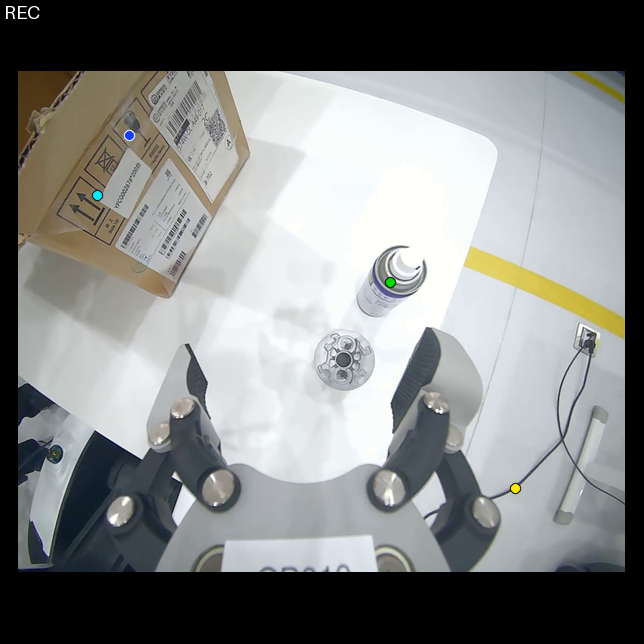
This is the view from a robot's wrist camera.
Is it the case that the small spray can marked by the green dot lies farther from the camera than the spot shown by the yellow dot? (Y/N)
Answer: N
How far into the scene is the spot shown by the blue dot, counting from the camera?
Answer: 15.8 cm from the camera.
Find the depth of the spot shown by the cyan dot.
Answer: 16.0 cm, roughly.
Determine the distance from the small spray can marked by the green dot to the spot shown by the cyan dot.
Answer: That's roughly 23.9 cm.
